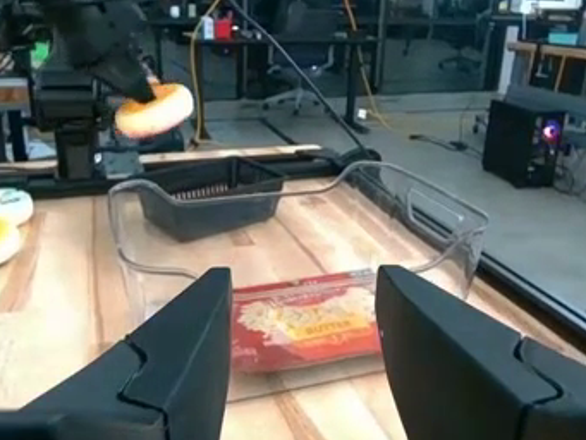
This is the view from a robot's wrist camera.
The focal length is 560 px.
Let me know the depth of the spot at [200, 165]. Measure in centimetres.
70.3 cm
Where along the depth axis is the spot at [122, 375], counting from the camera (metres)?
0.066 m
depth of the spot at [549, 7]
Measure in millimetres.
3678 mm
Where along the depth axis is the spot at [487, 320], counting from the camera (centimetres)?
8.2 cm
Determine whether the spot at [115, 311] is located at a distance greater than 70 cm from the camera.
no
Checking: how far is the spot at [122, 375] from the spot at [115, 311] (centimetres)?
42.2 cm
